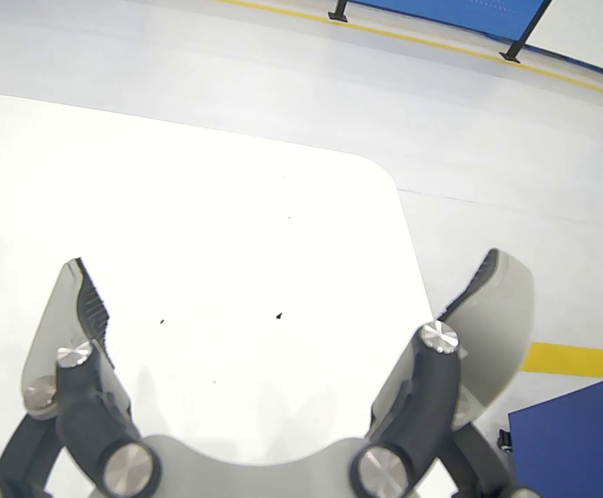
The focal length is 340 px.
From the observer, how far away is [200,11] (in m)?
2.052

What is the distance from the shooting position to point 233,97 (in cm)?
156.1

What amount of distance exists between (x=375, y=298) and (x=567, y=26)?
3.432 m

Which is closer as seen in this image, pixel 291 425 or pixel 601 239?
pixel 291 425

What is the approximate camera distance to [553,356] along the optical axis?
1148 millimetres

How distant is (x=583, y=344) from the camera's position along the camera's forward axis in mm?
1194

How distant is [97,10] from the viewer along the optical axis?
181.6cm

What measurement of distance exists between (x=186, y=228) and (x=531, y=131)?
2345 millimetres

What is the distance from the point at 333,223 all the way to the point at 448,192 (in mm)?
1304

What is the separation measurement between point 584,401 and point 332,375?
708 millimetres

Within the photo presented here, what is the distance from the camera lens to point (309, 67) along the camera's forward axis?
1.897m

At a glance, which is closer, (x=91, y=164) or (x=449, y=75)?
(x=91, y=164)

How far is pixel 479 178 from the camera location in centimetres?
162.5

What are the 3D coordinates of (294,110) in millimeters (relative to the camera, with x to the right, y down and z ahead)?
(-52, -661, 1605)

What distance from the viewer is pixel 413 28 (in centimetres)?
259.9

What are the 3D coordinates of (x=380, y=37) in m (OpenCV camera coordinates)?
(0.548, -1.504, 2.395)

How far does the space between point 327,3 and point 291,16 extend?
34.7 cm

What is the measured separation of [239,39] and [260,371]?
2.160 meters

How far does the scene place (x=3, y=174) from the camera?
29.0 centimetres

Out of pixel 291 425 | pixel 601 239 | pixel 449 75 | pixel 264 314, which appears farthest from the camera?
pixel 449 75

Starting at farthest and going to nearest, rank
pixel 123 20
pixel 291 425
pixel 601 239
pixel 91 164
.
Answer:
pixel 123 20 > pixel 601 239 > pixel 91 164 > pixel 291 425

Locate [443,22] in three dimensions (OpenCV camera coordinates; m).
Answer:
(1.070, -1.714, 2.573)

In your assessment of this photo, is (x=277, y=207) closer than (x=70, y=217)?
No
